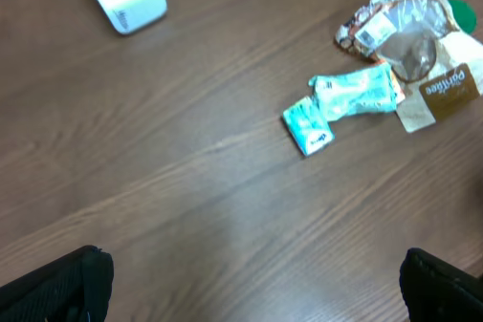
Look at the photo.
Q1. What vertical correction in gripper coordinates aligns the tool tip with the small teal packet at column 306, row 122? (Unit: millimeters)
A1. down by 94 millimeters

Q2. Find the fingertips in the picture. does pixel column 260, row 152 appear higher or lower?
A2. higher

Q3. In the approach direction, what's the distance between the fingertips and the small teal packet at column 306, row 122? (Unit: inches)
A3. 14.3 inches

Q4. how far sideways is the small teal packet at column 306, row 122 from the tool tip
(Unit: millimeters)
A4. right by 78 millimeters

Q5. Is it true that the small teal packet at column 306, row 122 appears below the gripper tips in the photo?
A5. no

